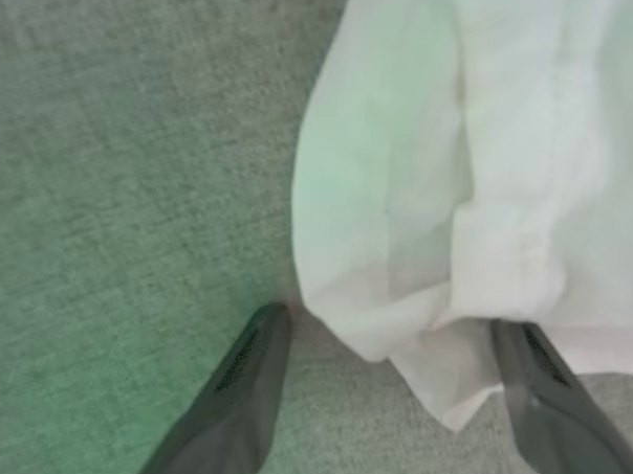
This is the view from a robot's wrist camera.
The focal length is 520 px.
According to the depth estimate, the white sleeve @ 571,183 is 82mm from the camera.
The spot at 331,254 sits 86mm from the camera.
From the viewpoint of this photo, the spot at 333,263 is 87mm away.
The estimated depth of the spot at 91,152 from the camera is 80mm.
